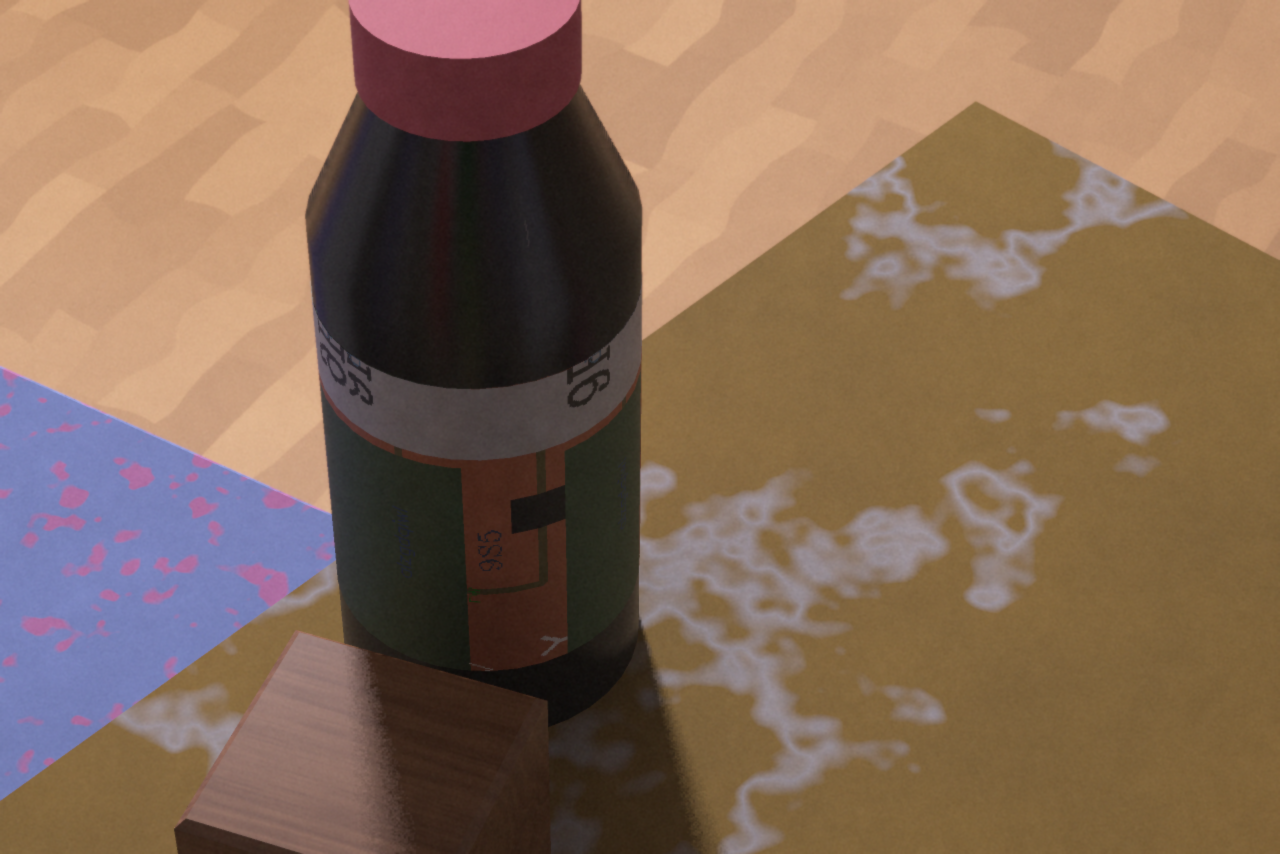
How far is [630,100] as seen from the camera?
82.36 inches

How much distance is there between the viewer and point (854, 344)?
0.51 meters

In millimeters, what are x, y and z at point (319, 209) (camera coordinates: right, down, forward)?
(-43, -29, 396)

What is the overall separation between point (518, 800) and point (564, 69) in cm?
9.9

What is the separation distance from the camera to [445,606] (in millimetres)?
425

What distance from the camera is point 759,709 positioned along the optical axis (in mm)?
448

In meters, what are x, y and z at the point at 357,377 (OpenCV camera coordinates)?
(-0.039, -0.007, 0.402)

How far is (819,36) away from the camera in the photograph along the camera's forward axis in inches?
84.62

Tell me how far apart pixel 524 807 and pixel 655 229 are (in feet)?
5.23

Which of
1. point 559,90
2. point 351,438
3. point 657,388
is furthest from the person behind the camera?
point 657,388

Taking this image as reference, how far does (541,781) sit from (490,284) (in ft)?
0.24

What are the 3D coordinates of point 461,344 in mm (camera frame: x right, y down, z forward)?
(-24, -11, 390)

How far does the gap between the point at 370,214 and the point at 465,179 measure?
0.01 metres

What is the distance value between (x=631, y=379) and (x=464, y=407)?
2.8cm

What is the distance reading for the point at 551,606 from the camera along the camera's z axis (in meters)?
0.43

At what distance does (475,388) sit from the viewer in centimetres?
39.5

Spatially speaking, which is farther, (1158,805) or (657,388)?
(657,388)

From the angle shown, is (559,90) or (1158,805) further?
(1158,805)

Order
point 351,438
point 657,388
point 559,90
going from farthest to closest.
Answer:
point 657,388 > point 351,438 > point 559,90

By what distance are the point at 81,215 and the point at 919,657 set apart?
1.60 m

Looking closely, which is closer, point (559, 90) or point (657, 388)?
point (559, 90)

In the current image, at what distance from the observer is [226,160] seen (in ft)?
6.69

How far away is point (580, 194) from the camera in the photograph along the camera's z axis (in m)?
0.39
